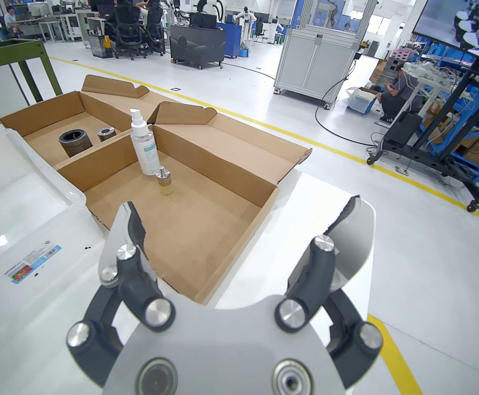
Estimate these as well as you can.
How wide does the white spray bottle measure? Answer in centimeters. ~4.1 cm.
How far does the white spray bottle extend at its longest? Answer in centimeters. ~13.7 cm.
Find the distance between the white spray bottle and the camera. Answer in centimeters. ~32.2 cm.
